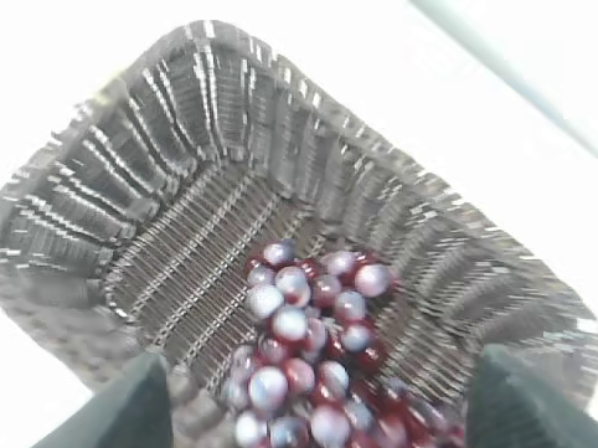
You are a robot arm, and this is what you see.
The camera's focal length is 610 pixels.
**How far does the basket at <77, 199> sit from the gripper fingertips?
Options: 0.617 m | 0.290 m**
0.290 m

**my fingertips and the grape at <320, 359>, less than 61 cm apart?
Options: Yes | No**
Yes

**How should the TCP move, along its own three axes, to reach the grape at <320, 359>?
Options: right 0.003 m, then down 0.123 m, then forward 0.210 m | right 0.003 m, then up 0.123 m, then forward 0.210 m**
right 0.003 m, then down 0.123 m, then forward 0.210 m

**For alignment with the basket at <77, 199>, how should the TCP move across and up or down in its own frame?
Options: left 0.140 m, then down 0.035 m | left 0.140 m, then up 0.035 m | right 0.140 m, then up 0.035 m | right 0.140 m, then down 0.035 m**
left 0.140 m, then down 0.035 m

